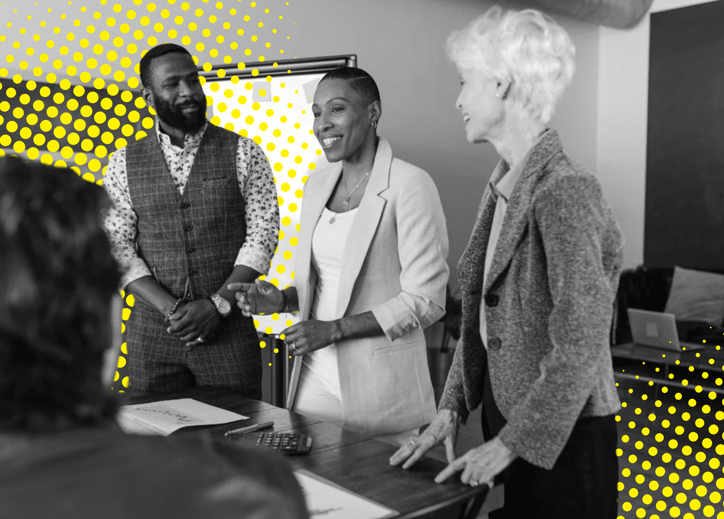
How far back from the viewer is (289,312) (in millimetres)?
2268

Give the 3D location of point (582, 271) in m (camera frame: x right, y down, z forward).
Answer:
(0.39, 0.02, 1.30)

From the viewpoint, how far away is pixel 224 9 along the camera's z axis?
437 centimetres

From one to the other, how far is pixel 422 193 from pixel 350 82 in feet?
1.45

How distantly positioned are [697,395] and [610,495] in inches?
181

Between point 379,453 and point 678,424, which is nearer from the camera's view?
point 379,453

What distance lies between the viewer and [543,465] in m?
1.32

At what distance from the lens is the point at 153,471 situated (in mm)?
529

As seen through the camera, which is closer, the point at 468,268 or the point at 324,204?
the point at 468,268

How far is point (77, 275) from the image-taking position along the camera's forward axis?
0.56 m

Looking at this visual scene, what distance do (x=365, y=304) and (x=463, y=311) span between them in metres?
0.59

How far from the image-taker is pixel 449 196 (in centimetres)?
589

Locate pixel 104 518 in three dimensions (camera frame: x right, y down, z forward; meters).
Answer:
(-0.18, 0.18, 0.51)

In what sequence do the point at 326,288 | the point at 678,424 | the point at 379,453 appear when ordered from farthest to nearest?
the point at 678,424 > the point at 326,288 > the point at 379,453

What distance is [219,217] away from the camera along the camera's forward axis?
98.0 inches

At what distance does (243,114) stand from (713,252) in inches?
190

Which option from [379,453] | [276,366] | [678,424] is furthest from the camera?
[678,424]

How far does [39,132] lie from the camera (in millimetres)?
3600

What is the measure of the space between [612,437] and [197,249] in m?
1.49

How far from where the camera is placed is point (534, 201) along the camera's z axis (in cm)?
137

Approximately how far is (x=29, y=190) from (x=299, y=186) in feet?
11.0

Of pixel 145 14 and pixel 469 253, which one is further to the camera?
pixel 145 14

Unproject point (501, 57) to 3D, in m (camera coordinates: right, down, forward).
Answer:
(0.28, -0.41, 1.50)
